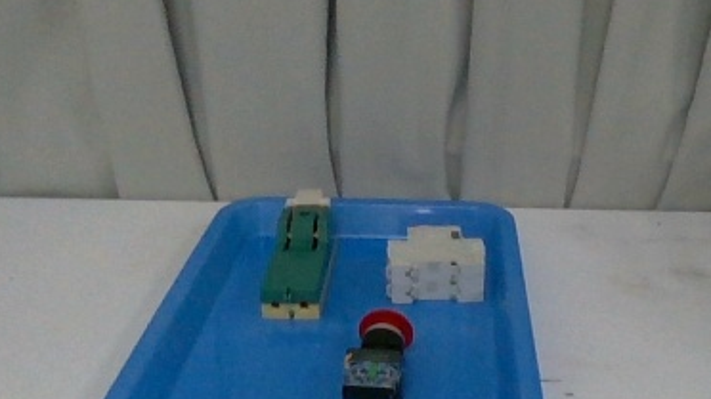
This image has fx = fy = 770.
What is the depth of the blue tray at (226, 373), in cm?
52.0
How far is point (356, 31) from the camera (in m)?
0.637
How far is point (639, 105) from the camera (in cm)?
68.0
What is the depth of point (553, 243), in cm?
69.1
